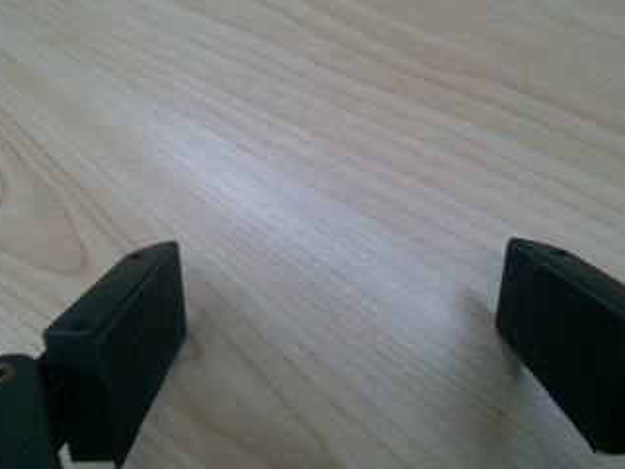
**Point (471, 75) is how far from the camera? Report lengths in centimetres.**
About 14.9 centimetres.

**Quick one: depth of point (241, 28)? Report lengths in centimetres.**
About 15.8 centimetres.

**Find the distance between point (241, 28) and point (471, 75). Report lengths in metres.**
About 0.086 metres.

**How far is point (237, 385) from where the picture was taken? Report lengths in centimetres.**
About 9.8 centimetres.

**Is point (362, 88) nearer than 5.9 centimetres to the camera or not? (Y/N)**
N.

